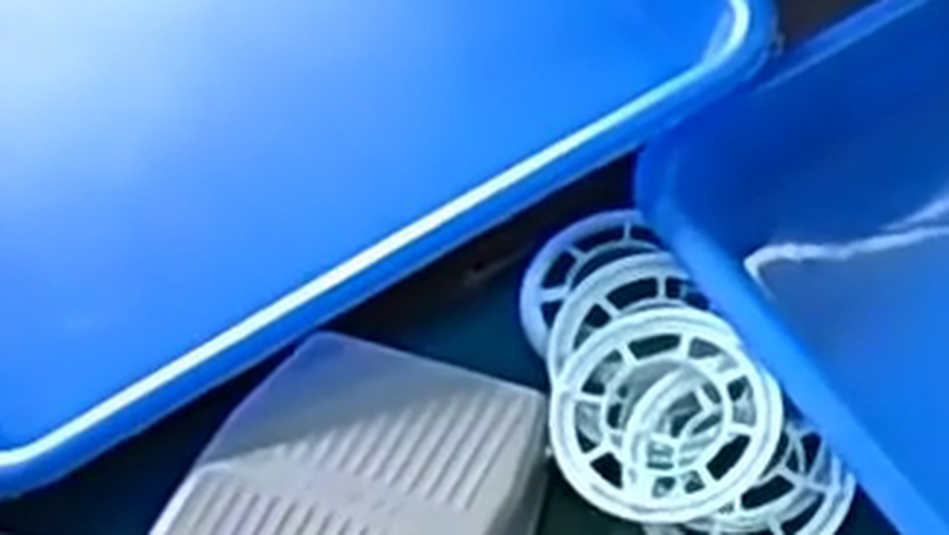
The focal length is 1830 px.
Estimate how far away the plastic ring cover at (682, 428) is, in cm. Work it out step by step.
Edge pixels: (549, 411), (786, 411)
Actual size ≈ 6.0 cm
Size in the image = 786 − 549 = 237 px
Depth = focal length × actual size / size in the image = 1830 × 6.0 / 237 = 46.3 cm
